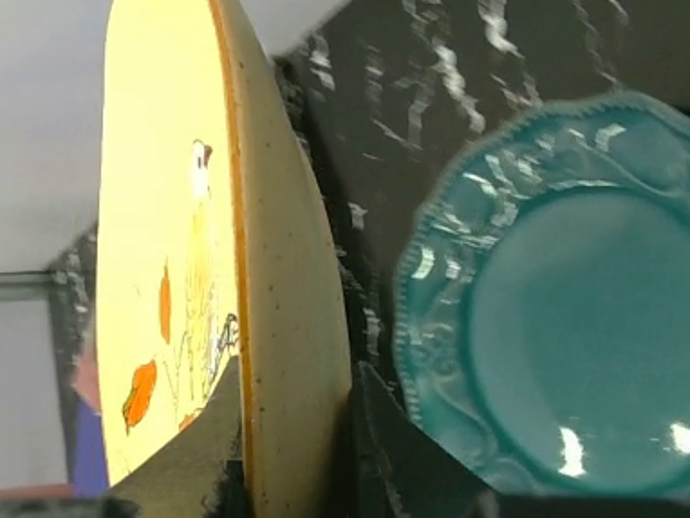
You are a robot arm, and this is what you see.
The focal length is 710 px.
The range from the camera to pixel x=174, y=159 is 0.206 m.
Of pixel x=396, y=277 and pixel x=242, y=271, the camera is closer to pixel x=242, y=271.
From the viewpoint of this photo, pixel x=651, y=358 is 0.288 m away.
